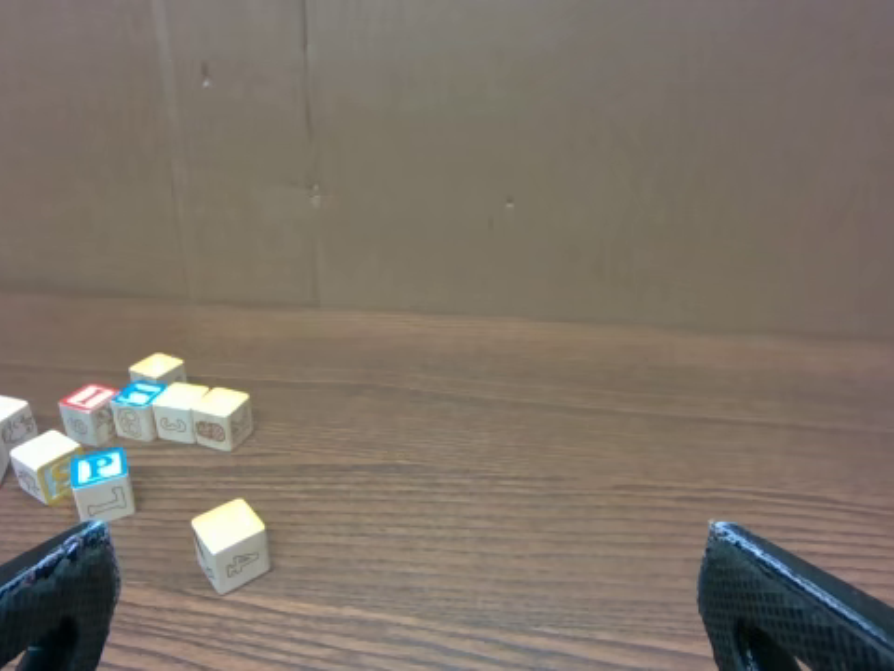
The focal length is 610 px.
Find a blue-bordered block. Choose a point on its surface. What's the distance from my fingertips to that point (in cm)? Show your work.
Where the fingertips would meet: pixel (403, 555), depth ≈ 9.5 cm
Blue-bordered block: pixel (138, 394), depth ≈ 42.8 cm
Forward = object depth − fingertip depth = 42.8 − 9.5 = 33.3 cm
Right of the fingertips ≈ -18.9 cm
Down from the fingertips ≈ 0.9 cm
Distance = √(forward² + right² + down²) = √(33.3² + (-18.9)² + 0.9²) = 38.3 cm
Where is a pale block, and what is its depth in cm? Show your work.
Pixel: (220, 410)
Opposite edges: (222, 388), (222, 450)
Span in pixels = 450 − 388 = 62 px
Actual span ≈ 4.3 cm
Distance from the camera = focal length × actual span / span in pixels = 610 × 4.3 / 62 = 42.3 cm
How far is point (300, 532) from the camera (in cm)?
35.2
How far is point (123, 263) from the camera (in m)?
0.659
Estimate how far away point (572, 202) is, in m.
0.564
